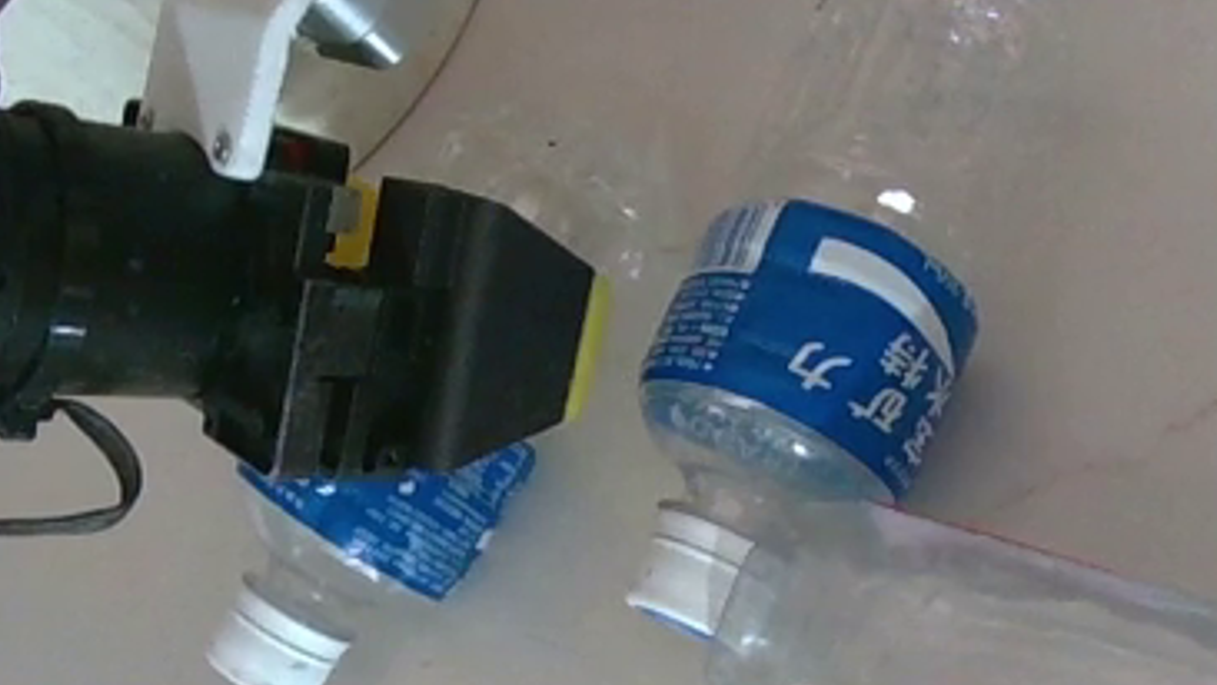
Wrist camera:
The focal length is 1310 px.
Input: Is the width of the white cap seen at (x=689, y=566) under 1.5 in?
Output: yes
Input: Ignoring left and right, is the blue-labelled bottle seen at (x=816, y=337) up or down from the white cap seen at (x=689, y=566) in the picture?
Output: up
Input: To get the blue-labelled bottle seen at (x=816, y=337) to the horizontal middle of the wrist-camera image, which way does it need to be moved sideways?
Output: left
